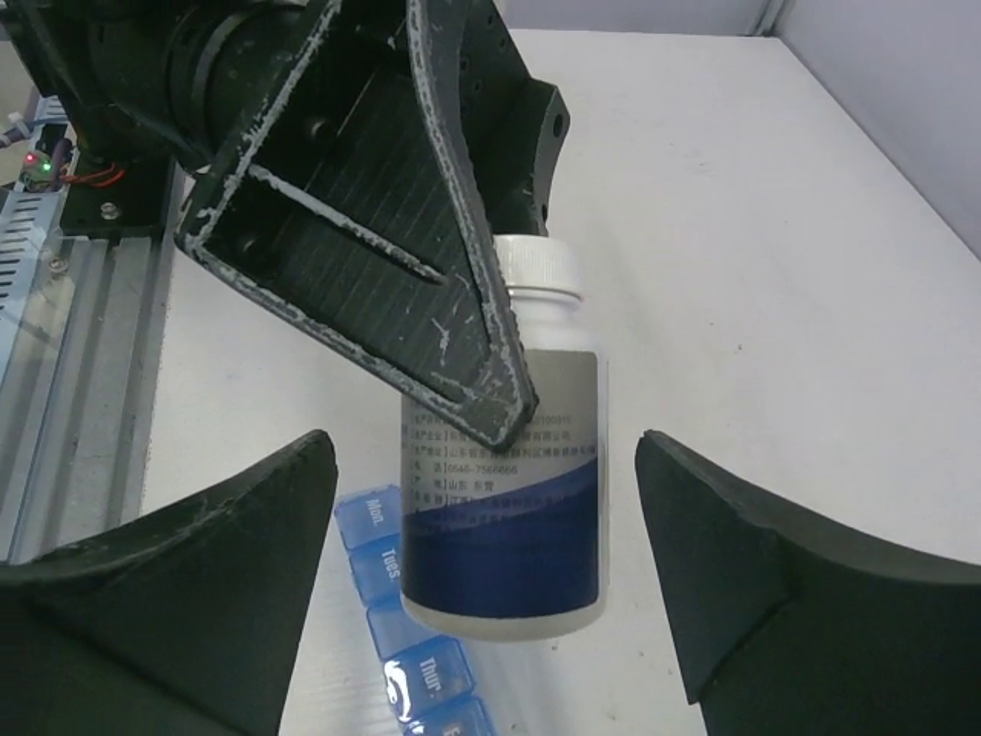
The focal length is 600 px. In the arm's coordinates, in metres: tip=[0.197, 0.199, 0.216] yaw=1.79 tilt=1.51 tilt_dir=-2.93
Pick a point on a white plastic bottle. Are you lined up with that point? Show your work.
White plastic bottle: at (506, 537)
Spot straight below the gripper: (487, 442)
Gap right in the image ~ 0.003 m
Gap up in the image ~ -0.029 m
Image right, in the arm's axes = (cos(yaw), sin(yaw)) = (cos(1.79), sin(1.79)) = (-0.217, 0.976)
Image up, in the arm's axes = (-sin(yaw), cos(yaw)) = (-0.976, -0.217)
Move = gap right * image right + gap up * image up = 0.003 * (-0.217, 0.976) + (-0.029) * (-0.976, -0.217) = (0.028, 0.009) m
New position = tip + move = (0.197, 0.199) + (0.028, 0.009) = (0.225, 0.208) m
Length of the move = sqrt(0.028**2 + 0.009**2) = 0.029 m
Lined up (within 0.02 m)? 0.029 >= 0.02, so no
